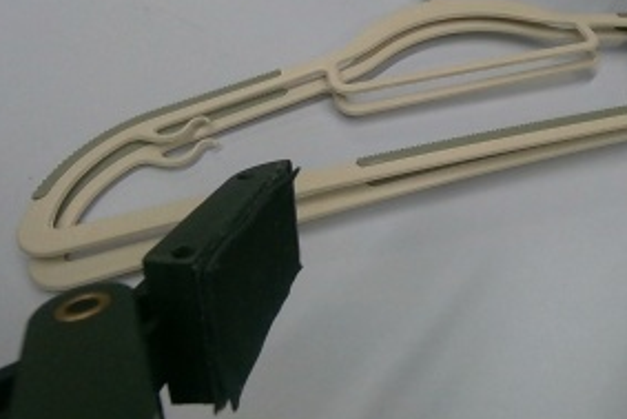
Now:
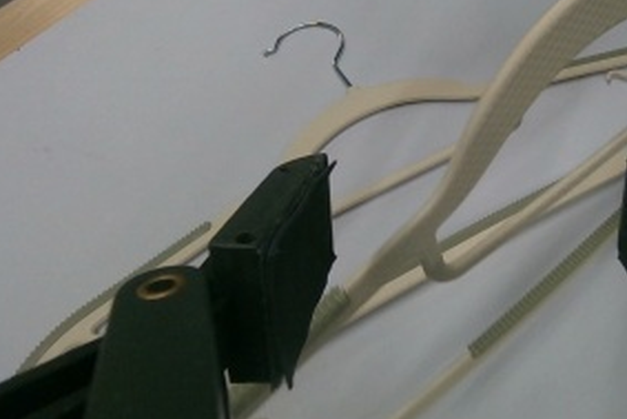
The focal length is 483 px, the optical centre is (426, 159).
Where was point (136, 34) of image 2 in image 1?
out of view
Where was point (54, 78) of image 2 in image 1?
out of view
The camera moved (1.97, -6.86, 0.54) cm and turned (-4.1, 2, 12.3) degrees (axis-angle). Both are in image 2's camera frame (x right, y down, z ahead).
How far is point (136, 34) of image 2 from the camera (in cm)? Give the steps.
Match in image 1: out of view, so can't triangulate
Estimated depth ≈ 33.6 cm
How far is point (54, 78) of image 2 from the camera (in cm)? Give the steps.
Match in image 1: out of view, so can't triangulate
Estimated depth ≈ 31.4 cm
